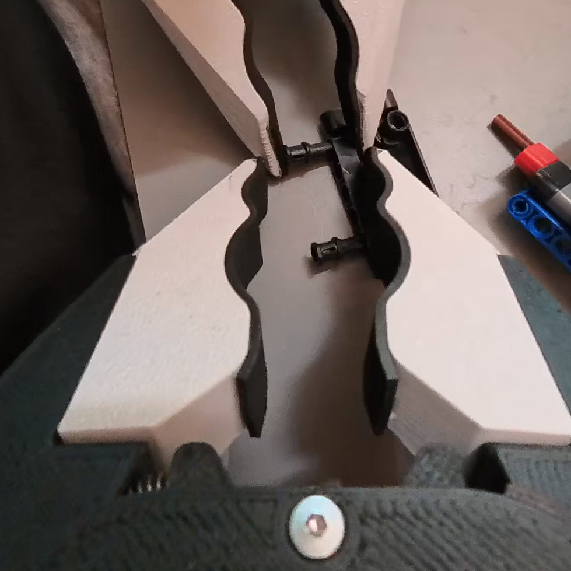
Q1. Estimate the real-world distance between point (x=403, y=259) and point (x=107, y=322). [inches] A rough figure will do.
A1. 2 in

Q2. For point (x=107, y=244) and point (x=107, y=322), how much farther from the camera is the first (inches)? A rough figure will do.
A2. 3 in

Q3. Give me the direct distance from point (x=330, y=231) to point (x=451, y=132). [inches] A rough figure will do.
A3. 2 in

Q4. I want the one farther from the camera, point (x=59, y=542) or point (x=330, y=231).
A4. point (x=330, y=231)

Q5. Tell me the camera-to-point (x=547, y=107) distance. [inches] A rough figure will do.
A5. 6 in

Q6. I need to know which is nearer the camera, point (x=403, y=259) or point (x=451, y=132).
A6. point (x=403, y=259)

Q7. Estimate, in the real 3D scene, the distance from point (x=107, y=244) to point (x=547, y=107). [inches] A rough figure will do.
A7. 6 in

